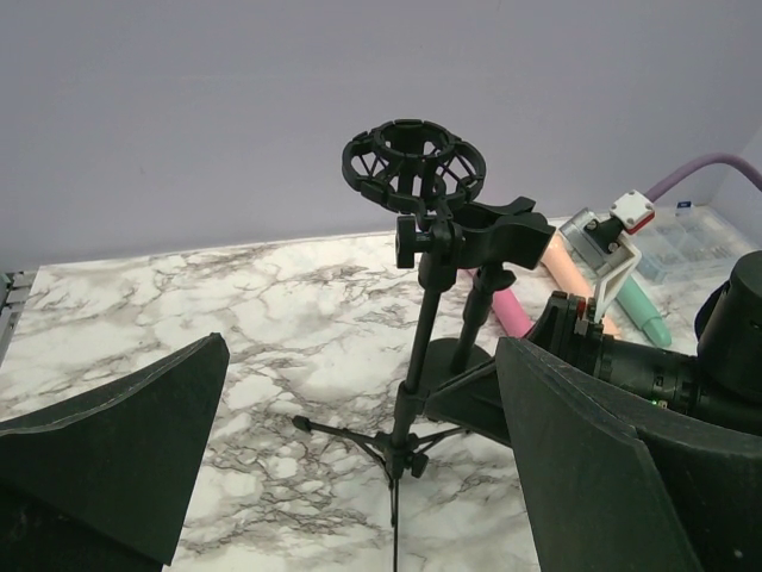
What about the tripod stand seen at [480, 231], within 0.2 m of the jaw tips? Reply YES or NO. NO
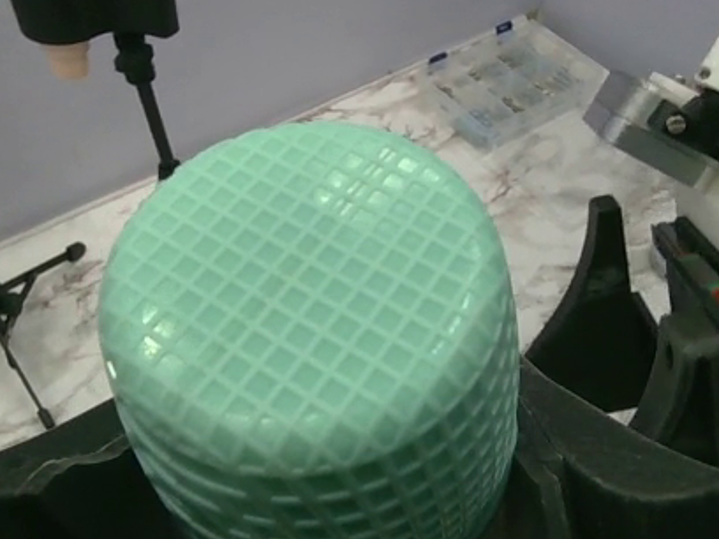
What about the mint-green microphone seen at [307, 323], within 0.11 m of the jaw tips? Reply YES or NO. YES
